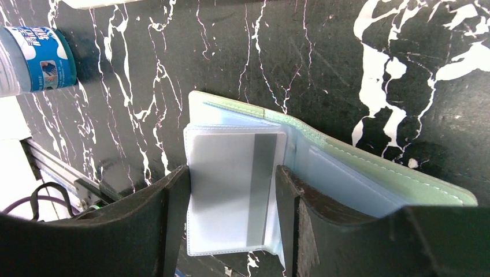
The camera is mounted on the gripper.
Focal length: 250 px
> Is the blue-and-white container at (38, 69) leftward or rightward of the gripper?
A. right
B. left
B
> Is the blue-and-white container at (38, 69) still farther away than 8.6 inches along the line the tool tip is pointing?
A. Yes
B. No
B
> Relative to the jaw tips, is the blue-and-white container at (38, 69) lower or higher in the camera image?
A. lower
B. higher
B
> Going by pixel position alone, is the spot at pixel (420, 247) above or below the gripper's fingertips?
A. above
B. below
B
